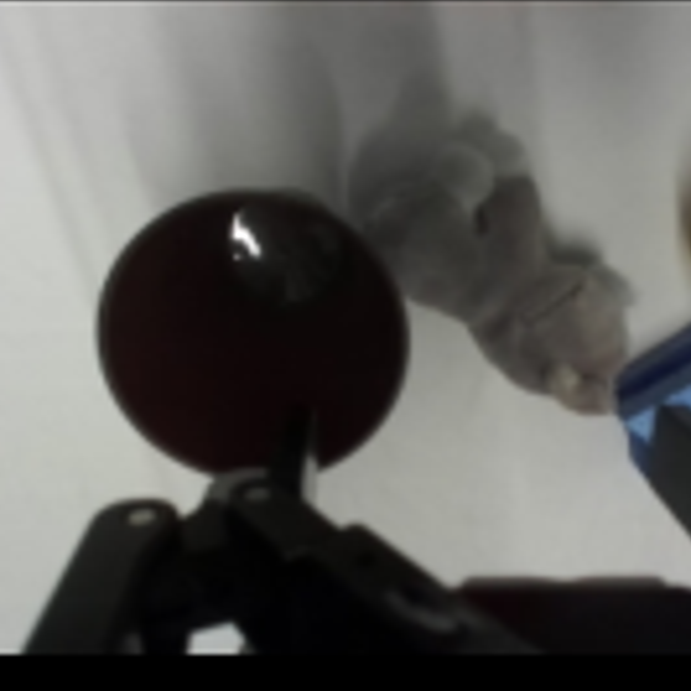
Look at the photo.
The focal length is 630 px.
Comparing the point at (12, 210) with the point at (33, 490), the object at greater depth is the point at (33, 490).
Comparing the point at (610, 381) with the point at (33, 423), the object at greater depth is the point at (33, 423).
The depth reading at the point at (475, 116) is 286 mm.
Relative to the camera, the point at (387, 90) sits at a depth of 282 mm.
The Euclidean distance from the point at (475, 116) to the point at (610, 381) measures 134 mm.
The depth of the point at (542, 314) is 258 mm.
